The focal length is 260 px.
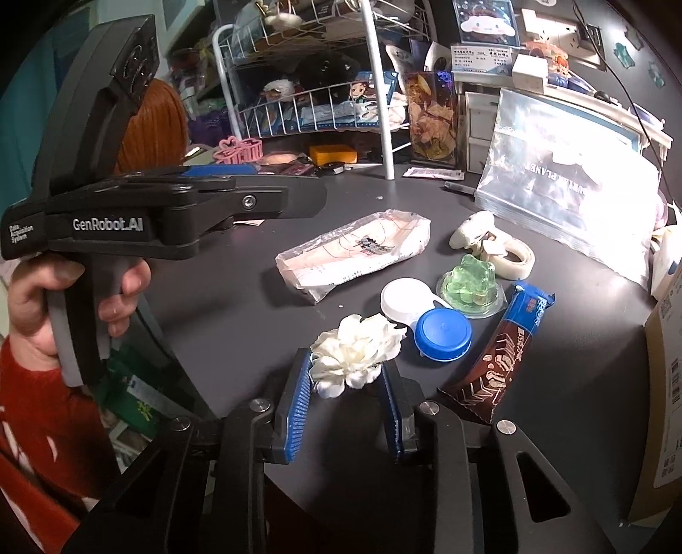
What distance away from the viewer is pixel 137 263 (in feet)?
0.37

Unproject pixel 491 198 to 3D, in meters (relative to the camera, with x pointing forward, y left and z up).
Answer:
(0.225, -0.155, 0.094)

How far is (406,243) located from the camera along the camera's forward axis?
0.18 m

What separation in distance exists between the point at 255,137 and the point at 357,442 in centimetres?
52.9

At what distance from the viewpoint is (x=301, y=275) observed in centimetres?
16.3

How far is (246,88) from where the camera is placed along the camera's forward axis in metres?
0.42

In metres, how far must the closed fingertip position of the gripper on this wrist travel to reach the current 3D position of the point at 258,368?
0.05

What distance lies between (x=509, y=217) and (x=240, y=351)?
0.872 feet

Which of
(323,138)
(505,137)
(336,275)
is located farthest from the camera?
(323,138)

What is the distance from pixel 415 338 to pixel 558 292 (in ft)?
0.41

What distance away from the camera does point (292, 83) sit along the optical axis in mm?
321

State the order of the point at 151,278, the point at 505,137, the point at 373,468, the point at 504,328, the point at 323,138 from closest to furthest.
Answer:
the point at 373,468 < the point at 504,328 < the point at 505,137 < the point at 151,278 < the point at 323,138

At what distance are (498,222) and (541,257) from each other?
0.06 m

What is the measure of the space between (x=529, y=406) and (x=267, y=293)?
7.37 inches

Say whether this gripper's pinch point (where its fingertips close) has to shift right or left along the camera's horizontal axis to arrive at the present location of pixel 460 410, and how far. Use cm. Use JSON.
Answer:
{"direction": "right", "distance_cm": 5.5}

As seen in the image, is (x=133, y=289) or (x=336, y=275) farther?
(x=336, y=275)

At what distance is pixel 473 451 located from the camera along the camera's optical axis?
62 millimetres

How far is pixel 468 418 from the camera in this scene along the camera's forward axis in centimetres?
10.0

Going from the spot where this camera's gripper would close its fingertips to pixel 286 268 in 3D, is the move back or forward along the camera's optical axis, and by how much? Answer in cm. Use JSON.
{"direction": "forward", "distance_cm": 4.8}

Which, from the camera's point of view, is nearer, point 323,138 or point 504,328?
point 504,328

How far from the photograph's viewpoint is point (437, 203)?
26.2 cm

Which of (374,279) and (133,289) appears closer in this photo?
(133,289)

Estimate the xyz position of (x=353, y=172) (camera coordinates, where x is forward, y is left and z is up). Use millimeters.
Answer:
(376, -20, 182)

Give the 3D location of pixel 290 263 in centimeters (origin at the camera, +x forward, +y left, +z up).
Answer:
(19.2, 3.7, 2.0)

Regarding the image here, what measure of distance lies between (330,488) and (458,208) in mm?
268

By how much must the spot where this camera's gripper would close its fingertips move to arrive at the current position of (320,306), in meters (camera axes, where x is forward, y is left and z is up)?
(0.045, 0.014, 0.026)

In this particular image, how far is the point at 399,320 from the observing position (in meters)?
0.14
